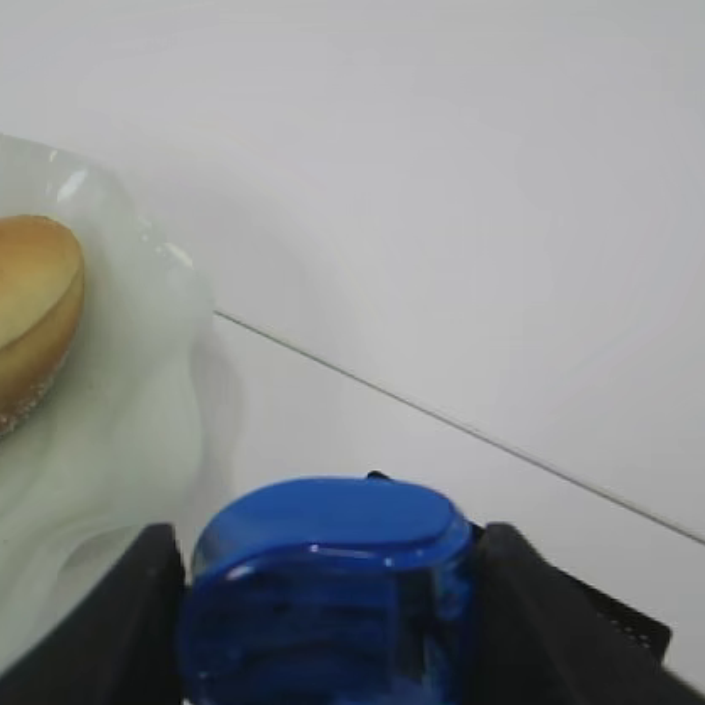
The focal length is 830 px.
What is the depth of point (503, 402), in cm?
33.4
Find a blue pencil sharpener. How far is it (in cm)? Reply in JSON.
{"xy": [328, 619], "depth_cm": 10.7}
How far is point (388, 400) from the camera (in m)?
0.333
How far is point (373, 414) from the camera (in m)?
0.329
